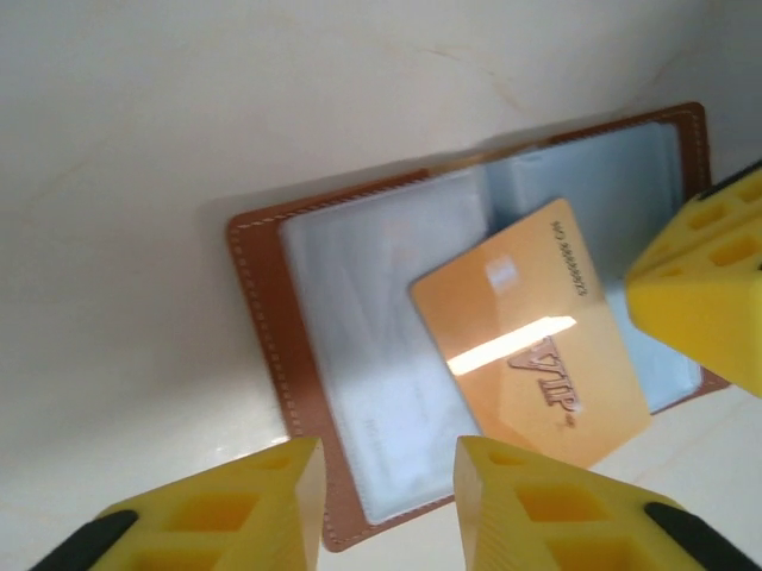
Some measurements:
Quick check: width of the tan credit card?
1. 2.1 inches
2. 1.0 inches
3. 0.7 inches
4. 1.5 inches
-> 1
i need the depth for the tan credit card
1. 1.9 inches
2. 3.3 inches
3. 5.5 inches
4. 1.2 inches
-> 3
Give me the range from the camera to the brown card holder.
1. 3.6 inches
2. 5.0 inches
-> 2
